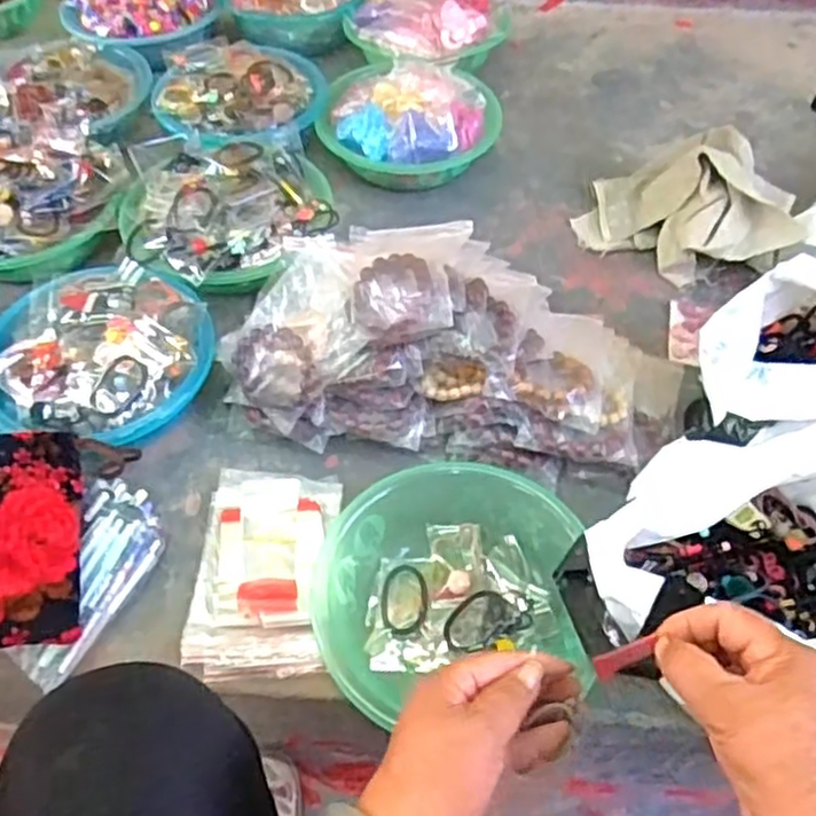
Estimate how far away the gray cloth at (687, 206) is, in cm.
95.4
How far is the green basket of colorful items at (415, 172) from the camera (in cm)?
102.4
